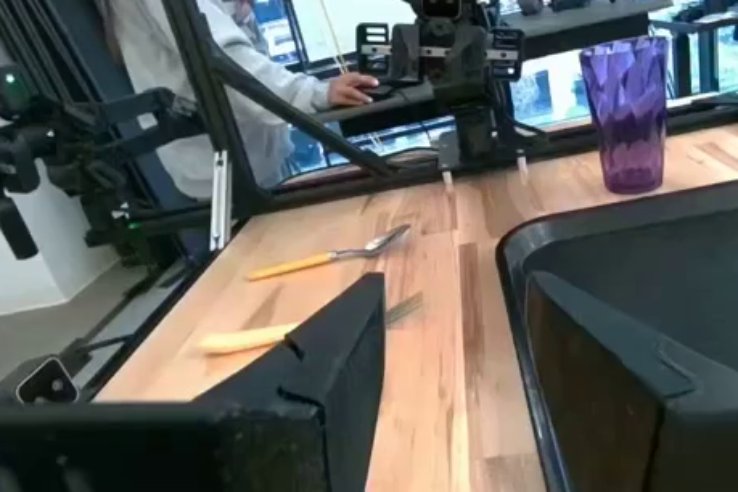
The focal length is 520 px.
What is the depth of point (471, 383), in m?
0.359
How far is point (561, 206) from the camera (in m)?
0.594
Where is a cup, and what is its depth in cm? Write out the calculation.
Pixel: (626, 63)
Edges: (592, 115), (666, 115)
Size in the image = 666 - 592 = 74 px
Physical size ~ 7.5 cm
Distance = focal length * physical size / size in the image = 520 * 7.5 / 74 = 52.7 cm
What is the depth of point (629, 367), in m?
0.067
